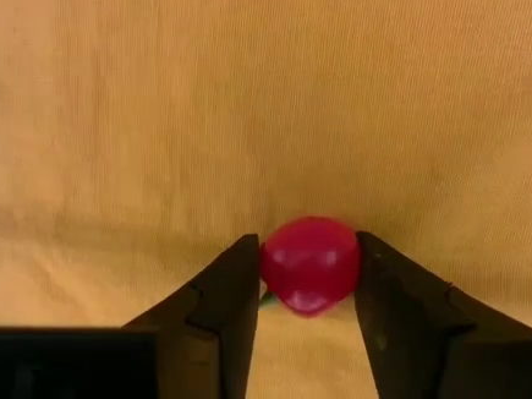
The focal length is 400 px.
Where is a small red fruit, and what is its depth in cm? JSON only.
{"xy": [307, 266], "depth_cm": 9.4}
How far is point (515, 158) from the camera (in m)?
0.096
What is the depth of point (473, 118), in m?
0.096
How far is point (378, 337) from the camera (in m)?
0.085
